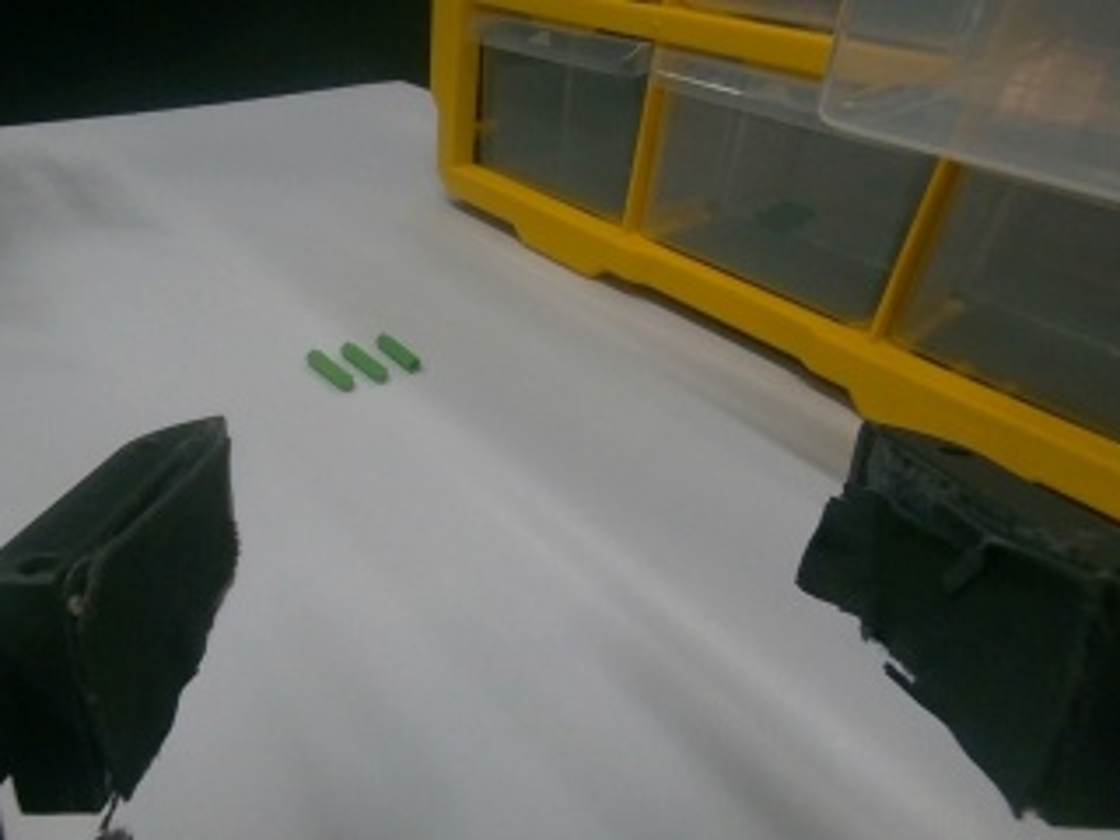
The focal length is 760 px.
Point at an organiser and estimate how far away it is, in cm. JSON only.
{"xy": [785, 201], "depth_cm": 29.4}
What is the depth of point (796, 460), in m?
0.261
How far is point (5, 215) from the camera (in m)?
0.416
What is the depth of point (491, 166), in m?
0.423
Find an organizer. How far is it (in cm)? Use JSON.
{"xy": [981, 295], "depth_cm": 25.1}
